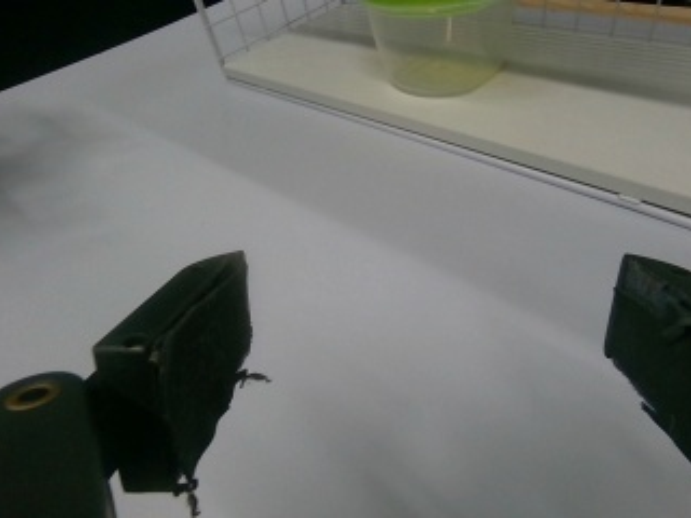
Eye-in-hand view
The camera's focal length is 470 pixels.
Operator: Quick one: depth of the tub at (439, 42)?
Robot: about 26.6 centimetres
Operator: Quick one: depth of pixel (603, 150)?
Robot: about 23.0 centimetres
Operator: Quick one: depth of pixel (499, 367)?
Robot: about 17.3 centimetres
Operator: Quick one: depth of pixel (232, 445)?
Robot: about 17.3 centimetres
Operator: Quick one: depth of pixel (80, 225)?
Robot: about 29.6 centimetres
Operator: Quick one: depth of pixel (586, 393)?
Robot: about 15.8 centimetres
